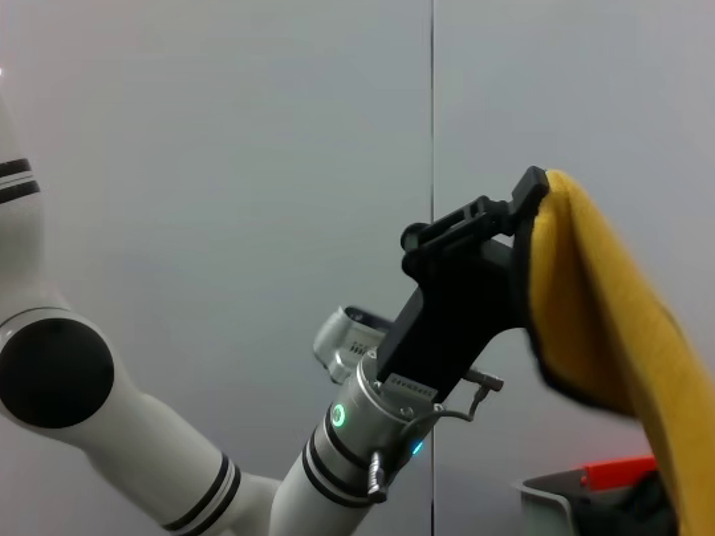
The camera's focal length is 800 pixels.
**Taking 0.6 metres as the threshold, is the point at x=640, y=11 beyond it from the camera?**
yes

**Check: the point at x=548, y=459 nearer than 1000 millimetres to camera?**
yes

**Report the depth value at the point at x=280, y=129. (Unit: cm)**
75 centimetres

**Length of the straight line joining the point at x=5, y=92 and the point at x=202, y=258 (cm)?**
22 centimetres

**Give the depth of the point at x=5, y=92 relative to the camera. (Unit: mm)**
732 millimetres

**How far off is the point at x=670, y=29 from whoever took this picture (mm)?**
791 millimetres

